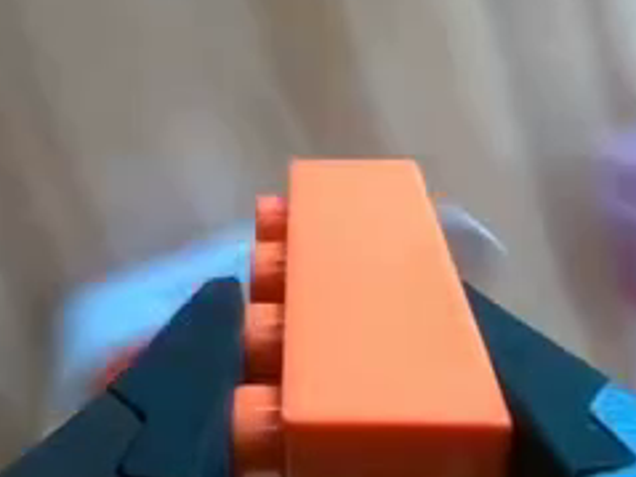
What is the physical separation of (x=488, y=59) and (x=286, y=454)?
29.4cm

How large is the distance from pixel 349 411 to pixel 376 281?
26 mm

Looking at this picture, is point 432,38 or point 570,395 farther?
point 432,38

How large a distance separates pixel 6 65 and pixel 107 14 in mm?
38

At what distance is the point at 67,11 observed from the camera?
0.909 feet

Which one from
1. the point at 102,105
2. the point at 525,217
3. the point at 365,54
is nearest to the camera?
the point at 102,105

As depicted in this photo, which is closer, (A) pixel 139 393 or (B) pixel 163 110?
(A) pixel 139 393

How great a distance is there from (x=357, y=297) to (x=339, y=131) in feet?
0.770

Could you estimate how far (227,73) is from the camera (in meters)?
0.302

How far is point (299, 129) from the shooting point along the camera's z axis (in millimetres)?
316

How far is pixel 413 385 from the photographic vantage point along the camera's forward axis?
0.077m

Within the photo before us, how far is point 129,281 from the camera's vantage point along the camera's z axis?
1.001 ft

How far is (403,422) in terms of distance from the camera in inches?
2.83

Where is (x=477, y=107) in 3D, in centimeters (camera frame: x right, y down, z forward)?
(6.2, -5.2, 34.5)

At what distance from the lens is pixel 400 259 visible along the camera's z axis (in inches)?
4.03

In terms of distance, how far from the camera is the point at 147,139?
11.81 inches

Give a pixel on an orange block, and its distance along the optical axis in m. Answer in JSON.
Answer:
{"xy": [352, 313], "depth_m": 0.089}

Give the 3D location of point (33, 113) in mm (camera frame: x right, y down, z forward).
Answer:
(-97, -42, 284)
